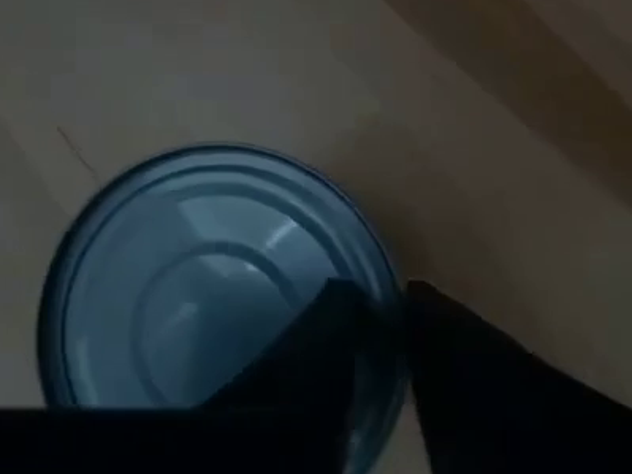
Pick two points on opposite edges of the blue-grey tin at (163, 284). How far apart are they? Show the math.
True span ≈ 7.3 cm
Edges: (39, 334), (356, 209)
Apparent span = √((356 − 39)² + (334 − 209)²) = 341 px
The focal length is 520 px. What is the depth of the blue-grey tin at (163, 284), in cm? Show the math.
Depth = focal length × true span / apparent span = 520 × 7.3 / 341 = 11.1 cm
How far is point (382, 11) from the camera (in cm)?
13.5
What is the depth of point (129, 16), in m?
0.148
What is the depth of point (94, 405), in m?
0.108
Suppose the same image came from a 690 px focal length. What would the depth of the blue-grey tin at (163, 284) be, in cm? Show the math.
Depth = focal length × true span / apparent span = 690 × 7.3 / 341 = 14.8 cm
